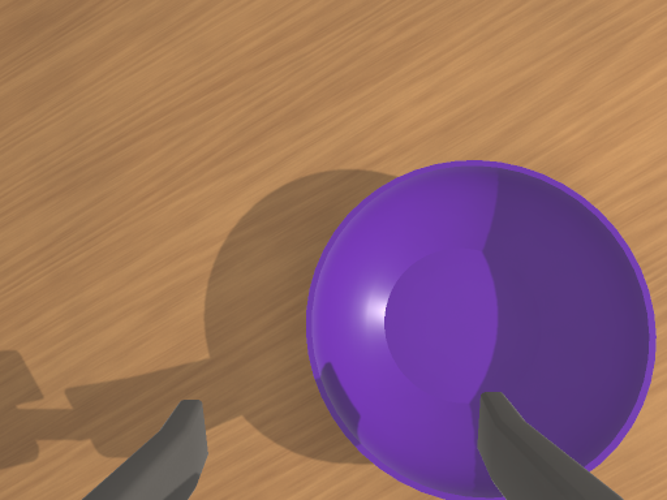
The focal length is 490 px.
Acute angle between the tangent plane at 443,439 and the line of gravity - 49°
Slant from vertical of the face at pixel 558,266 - 52°
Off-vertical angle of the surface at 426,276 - 90°
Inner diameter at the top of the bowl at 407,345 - 128 millimeters
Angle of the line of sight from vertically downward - 11°
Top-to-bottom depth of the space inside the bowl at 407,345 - 35 millimeters
